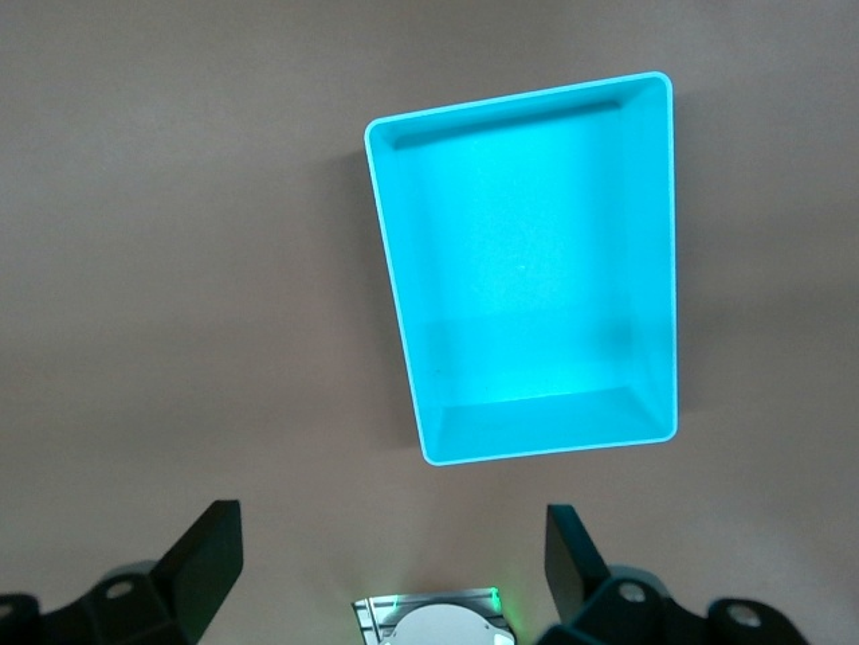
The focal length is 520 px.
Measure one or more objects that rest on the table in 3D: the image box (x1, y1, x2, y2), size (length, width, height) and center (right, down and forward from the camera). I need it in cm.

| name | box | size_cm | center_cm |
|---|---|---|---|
| blue plastic bin | [365, 73, 678, 465] | [31.7, 24.2, 9.3] | [9.2, -4.2, 49.5] |

